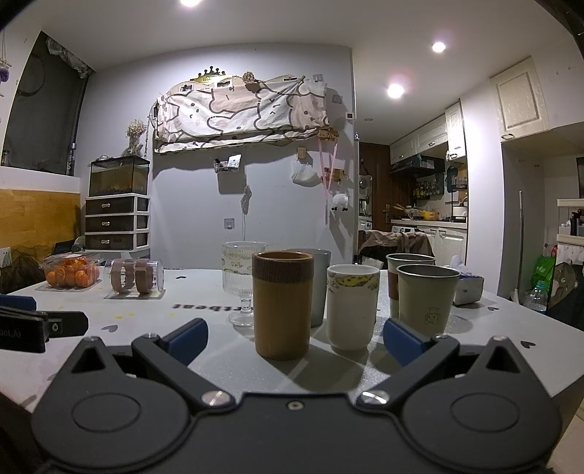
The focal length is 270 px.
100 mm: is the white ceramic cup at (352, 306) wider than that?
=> no
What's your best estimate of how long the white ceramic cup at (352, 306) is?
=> 107 mm
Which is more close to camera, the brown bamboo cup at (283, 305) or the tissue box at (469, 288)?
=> the brown bamboo cup
